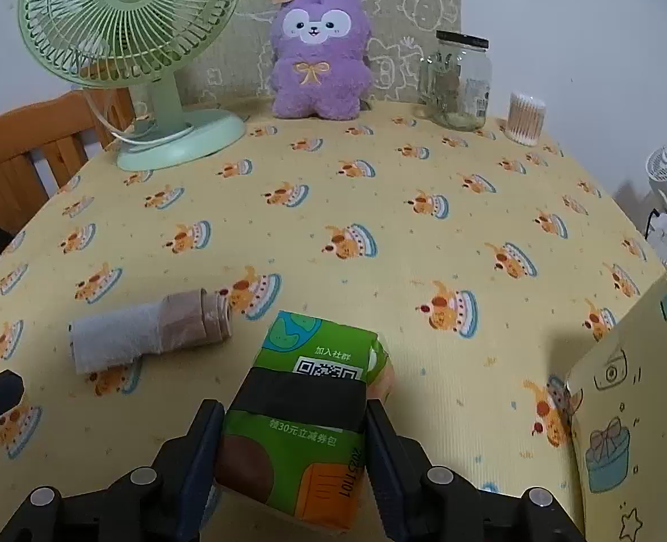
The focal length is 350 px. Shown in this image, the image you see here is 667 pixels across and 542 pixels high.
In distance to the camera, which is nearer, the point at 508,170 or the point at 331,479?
the point at 331,479

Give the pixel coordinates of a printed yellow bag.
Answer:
(657, 441)

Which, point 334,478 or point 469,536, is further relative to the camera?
point 334,478

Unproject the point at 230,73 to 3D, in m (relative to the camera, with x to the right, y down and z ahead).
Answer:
(-0.156, -0.334, 0.496)

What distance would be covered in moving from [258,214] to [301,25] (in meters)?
0.314

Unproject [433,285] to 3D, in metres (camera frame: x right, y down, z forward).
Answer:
(0.061, 0.007, 0.207)

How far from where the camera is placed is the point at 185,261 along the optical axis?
22.2 centimetres

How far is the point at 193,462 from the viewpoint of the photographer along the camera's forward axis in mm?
74

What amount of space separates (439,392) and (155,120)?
1.460 ft

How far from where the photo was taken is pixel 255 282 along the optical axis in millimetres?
206

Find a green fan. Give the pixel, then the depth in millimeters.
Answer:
(141, 44), 237 millimeters

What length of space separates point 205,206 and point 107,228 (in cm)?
9.2

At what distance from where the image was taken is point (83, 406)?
13.8cm

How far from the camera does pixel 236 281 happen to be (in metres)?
0.208

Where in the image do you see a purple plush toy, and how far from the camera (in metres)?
(319, 55), 0.391 metres

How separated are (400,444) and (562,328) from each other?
0.158 m

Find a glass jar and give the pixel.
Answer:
(458, 81)

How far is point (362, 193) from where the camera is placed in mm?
288

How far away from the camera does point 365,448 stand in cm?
9.8

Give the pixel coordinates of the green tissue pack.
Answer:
[314, 419]

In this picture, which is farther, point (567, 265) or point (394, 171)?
point (394, 171)

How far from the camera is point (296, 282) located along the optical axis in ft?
0.677
